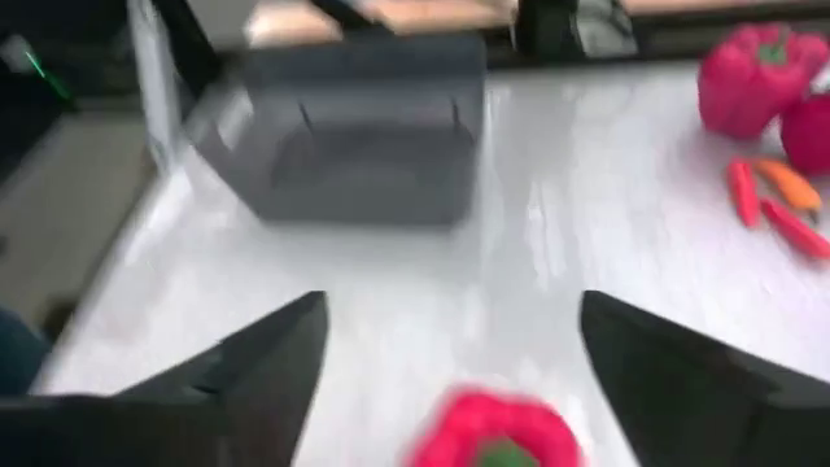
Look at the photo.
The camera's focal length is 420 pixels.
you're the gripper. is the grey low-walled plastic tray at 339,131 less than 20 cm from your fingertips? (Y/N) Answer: N
